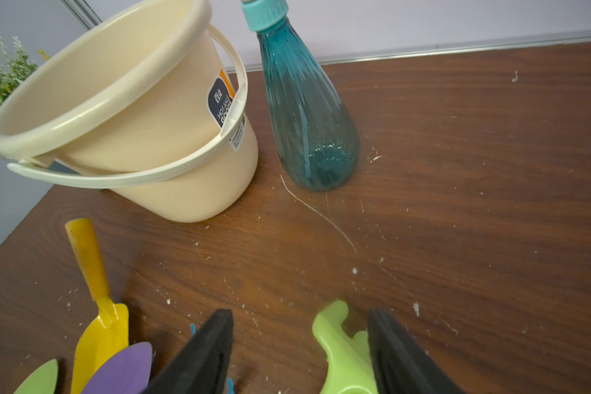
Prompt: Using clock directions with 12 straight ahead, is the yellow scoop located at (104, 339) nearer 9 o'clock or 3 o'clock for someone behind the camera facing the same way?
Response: 9 o'clock

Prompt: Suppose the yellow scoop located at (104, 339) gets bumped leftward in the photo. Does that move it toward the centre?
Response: no

